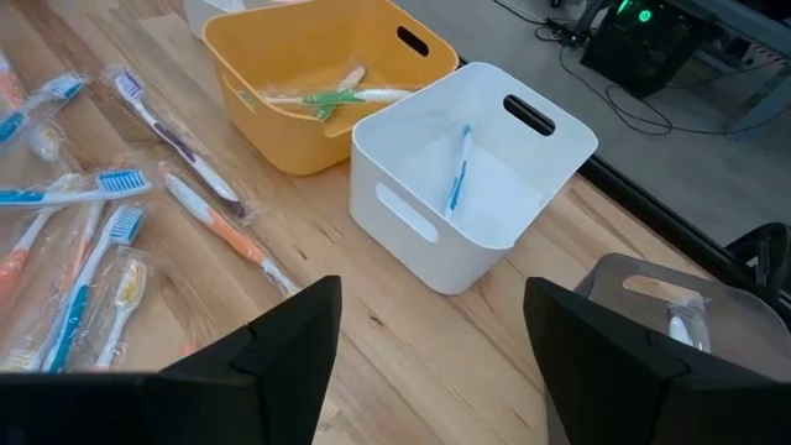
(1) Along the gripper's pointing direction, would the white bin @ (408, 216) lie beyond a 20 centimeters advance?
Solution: No.
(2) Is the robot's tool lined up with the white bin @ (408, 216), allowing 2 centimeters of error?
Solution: No.
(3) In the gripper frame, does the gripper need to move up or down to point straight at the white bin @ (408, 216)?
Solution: Down.
